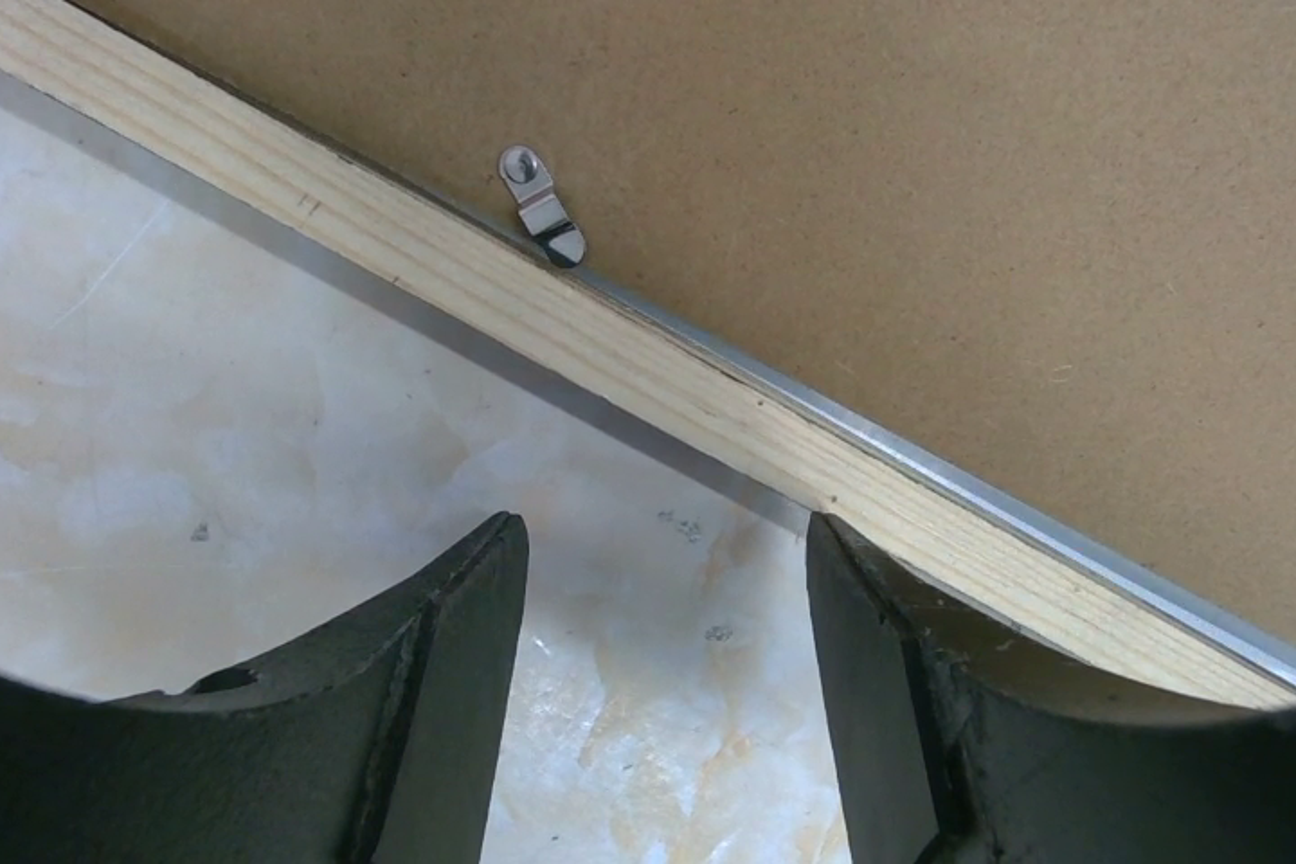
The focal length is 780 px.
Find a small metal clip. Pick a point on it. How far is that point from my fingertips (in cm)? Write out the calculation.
Where the fingertips would meet: at (664, 533), depth ≈ 14.9 cm
Small metal clip: at (553, 229), depth ≈ 15.3 cm
Forward = object depth - fingertip depth = 15.3 - 14.9 = 0.4 cm
Right of the fingertips ≈ -2.2 cm
Down from the fingertips ≈ -5.9 cm
Distance = sqrt(forward^2 + right^2 + down^2) = sqrt(0.4^2 + (-2.2)^2 + (-5.9)^2) = 6.3 cm
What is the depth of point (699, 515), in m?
0.166
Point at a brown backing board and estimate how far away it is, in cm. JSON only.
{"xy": [1030, 215], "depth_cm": 16.1}
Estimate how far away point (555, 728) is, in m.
0.169
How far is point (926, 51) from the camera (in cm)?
15.6
